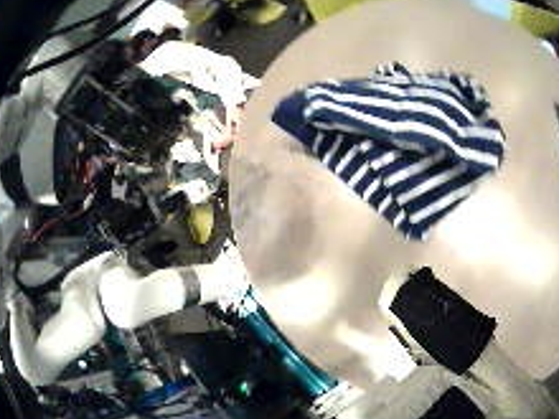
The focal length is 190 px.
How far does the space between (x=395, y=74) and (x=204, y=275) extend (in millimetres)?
537

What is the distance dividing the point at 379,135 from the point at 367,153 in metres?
0.035

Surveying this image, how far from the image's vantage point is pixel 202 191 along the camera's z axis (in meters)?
0.271

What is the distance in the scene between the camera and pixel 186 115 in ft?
0.750

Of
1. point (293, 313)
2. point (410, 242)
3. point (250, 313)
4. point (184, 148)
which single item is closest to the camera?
point (410, 242)

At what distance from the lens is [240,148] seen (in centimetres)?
46.2

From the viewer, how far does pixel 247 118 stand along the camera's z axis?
0.464 meters

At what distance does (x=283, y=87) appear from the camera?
16.13 inches

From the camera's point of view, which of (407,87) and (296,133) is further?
(296,133)

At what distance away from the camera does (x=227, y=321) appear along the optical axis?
50.0cm

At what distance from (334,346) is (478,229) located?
0.971 feet

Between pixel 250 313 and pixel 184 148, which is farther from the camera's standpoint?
pixel 184 148

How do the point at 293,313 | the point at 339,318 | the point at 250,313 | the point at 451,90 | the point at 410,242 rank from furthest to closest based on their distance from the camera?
1. the point at 250,313
2. the point at 293,313
3. the point at 339,318
4. the point at 410,242
5. the point at 451,90

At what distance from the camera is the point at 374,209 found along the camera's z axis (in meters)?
0.261

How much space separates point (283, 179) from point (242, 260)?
19.4cm

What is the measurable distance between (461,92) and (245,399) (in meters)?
0.662

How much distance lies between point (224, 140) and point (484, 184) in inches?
32.59

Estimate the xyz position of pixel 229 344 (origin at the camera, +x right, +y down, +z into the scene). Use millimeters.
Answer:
(-161, 378, 474)

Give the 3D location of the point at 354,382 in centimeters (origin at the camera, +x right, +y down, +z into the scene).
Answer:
(11.7, 29.9, 23.2)

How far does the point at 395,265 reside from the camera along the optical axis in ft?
0.761

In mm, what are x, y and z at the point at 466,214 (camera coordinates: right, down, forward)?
(245, -3, 181)

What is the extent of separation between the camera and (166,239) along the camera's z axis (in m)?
1.464

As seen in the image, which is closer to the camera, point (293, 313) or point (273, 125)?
point (293, 313)
